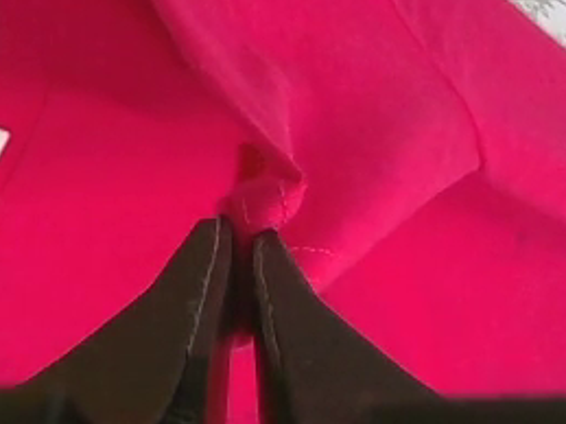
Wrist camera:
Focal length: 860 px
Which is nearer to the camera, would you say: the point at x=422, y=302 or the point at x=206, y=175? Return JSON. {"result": "point at x=206, y=175"}
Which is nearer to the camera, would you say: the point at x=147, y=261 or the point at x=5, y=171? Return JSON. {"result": "point at x=5, y=171"}
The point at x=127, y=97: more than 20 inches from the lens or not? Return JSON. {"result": false}
